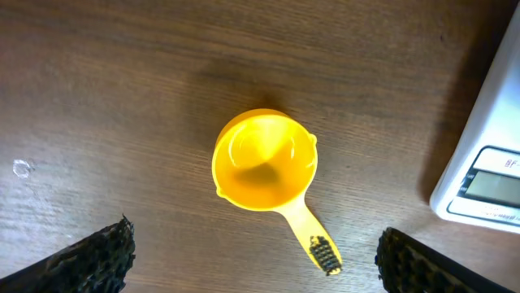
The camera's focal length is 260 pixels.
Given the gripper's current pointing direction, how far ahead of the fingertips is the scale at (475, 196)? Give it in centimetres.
about 8.7 cm
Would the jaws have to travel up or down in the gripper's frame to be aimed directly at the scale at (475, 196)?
down
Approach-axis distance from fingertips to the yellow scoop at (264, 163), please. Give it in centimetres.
about 9.5 cm
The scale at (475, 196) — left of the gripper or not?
no
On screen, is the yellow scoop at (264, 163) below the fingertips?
no
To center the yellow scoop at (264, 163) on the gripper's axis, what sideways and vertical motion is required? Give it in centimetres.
right: 0.4 cm, then down: 2.3 cm
